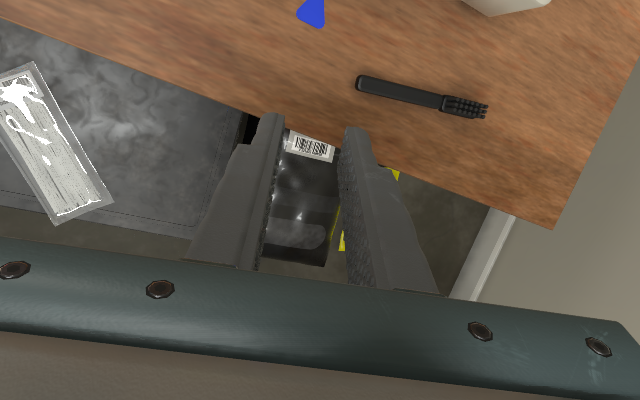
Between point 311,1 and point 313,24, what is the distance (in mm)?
15

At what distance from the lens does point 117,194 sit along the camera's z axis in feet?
2.289

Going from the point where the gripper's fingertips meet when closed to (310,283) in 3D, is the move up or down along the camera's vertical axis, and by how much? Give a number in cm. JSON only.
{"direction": "down", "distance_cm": 4.5}

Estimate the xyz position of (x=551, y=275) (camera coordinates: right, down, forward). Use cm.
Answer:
(62.0, 20.2, 109.6)

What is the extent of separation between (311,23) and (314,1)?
1.4 cm

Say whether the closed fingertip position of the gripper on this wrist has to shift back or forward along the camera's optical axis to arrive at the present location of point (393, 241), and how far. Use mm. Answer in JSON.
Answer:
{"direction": "back", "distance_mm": 89}

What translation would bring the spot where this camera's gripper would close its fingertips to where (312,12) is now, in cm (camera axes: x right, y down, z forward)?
(-0.1, -10.0, 7.5)

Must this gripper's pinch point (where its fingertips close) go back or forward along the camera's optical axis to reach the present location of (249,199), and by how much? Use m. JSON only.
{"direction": "back", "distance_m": 0.084}

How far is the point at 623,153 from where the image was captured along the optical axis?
1.020m

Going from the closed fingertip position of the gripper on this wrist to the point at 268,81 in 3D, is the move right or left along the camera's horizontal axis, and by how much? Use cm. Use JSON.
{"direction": "left", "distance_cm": 3.2}

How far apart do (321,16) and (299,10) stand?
0.016m

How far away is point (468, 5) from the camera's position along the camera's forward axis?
316 millimetres

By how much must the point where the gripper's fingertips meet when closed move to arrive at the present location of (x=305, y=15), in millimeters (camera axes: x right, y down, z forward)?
(-6, -97, 74)

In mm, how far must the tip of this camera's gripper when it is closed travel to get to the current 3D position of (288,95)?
99

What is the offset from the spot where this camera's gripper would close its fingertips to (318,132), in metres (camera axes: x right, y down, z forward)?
(0.003, -0.022, 0.101)

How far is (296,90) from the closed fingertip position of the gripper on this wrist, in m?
0.101

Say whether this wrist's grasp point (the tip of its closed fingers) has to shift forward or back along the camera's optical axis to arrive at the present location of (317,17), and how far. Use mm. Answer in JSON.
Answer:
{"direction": "forward", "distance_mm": 77}

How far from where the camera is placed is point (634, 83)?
1.046 metres

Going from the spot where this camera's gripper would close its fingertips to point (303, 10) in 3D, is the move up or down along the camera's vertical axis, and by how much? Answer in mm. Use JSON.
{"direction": "up", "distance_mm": 100}

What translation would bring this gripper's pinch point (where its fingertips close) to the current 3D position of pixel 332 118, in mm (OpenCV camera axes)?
(13, -32, 101)
